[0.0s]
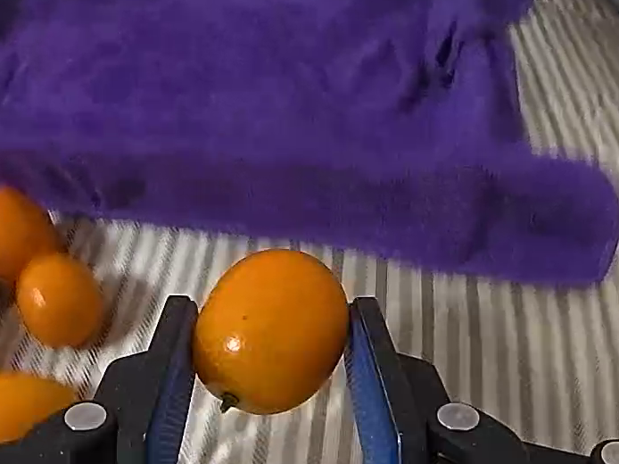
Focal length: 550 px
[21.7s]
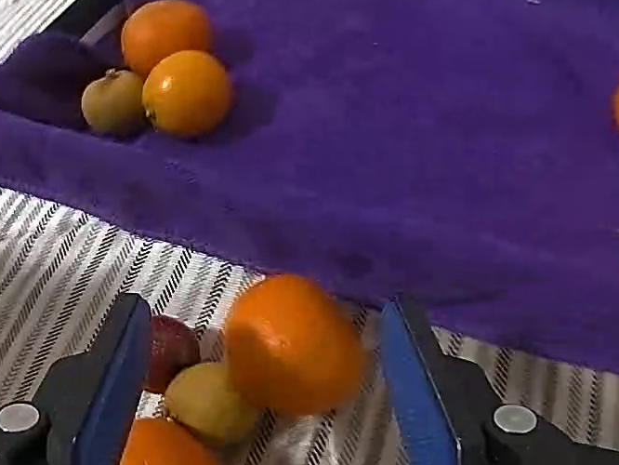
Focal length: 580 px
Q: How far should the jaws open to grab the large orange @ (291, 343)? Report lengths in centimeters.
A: Approximately 3.4 centimeters
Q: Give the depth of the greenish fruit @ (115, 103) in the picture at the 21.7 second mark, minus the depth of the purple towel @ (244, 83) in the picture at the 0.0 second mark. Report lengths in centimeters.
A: -4.9 centimeters
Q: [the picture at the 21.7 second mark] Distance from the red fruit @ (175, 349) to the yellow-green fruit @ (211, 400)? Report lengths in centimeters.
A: Approximately 2.0 centimeters
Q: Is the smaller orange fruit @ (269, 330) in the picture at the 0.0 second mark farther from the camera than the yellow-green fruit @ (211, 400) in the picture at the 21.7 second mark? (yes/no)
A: No
